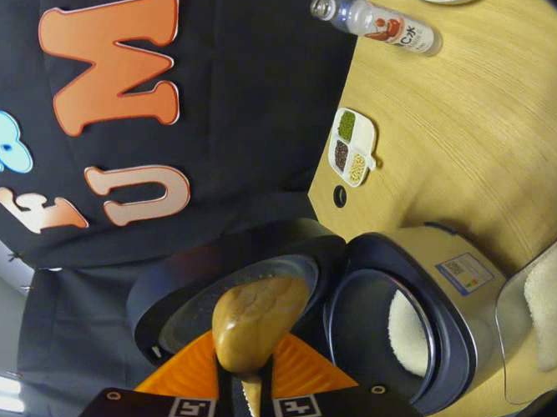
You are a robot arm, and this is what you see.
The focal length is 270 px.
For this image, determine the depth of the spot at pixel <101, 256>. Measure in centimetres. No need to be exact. 87 cm
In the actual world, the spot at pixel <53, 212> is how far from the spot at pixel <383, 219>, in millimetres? 957 mm
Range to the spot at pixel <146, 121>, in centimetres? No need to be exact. 53 cm
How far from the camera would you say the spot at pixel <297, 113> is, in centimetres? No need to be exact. 63 cm
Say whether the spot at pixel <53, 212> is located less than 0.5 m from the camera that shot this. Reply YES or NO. NO
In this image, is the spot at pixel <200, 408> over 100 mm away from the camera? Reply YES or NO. NO
